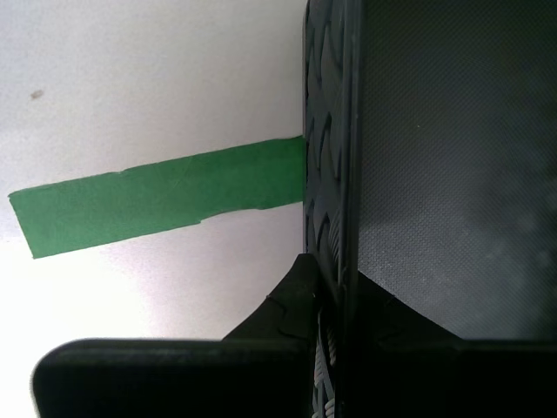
<question>Guess how far the spot at x=535, y=100 is from the lens. I need it in cm.</question>
<answer>13.4 centimeters, roughly.</answer>
<question>I want to know how far the spot at x=527, y=272 is from the camera. I need it in cm.</question>
<answer>About 15.4 centimeters from the camera.</answer>
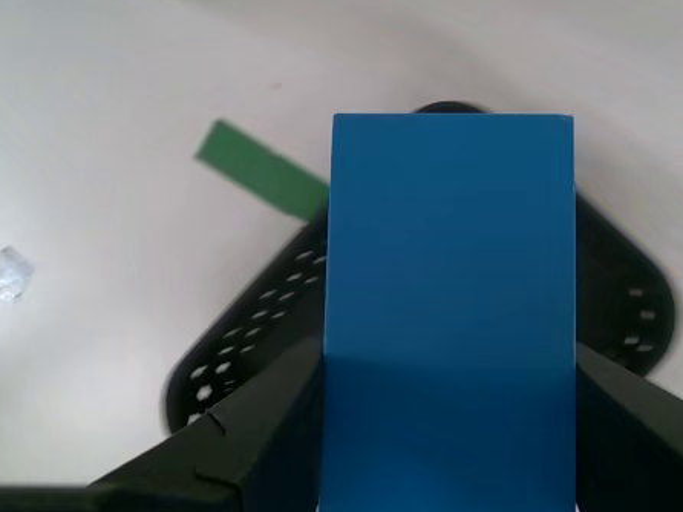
<question>Guess how far the spot at x=106, y=45 is from the lens. I need it in cm.</question>
<answer>32.7 centimeters, roughly.</answer>
<question>I want to know how far the spot at x=209, y=463 is from the camera. I need it in cm.</question>
<answer>About 6.2 centimeters from the camera.</answer>
